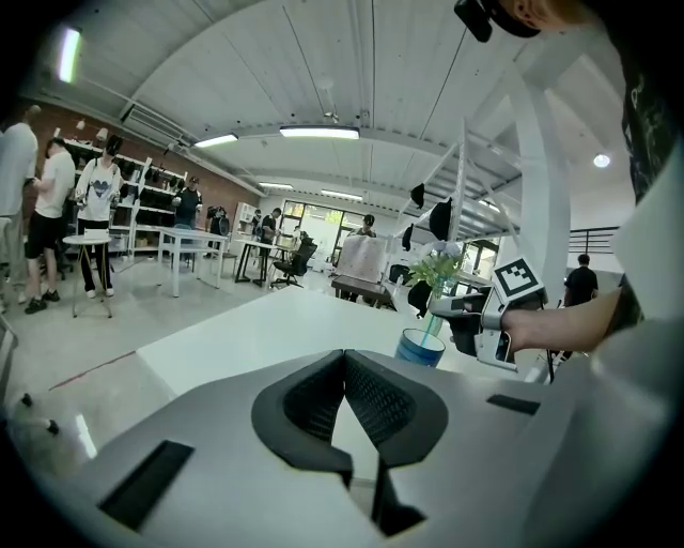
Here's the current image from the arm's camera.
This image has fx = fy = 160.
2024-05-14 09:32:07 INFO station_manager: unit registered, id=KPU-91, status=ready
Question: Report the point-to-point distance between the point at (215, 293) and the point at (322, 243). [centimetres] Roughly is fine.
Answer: Roughly 329 cm.

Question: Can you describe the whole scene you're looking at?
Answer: I'm in a bright, open workshop-like room with a white ceiling, strip lights and several people standing among tables and shelves. In front of me is a white table with a blue cup and some flowers, and an arm reaches in from the right with a gripper-like device bearing a black-and-white square marker. Dark textured gripper fingers are in the foreground.

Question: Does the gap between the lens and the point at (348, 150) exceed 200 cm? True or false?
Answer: true

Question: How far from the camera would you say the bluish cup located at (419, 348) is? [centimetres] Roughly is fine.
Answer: It's 22 cm away.

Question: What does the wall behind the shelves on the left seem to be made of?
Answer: Reddish-brown brick.

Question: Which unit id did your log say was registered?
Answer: KPU-91

